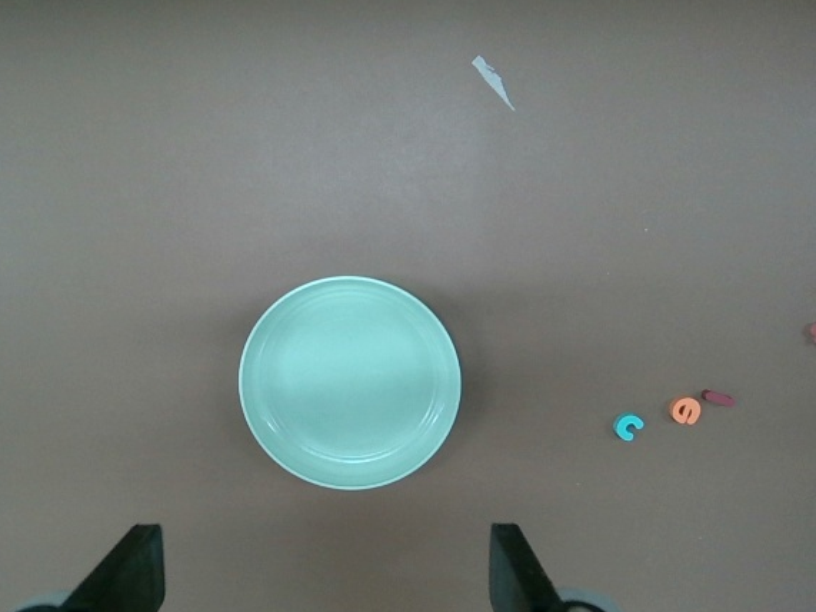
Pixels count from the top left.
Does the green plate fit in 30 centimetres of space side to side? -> yes
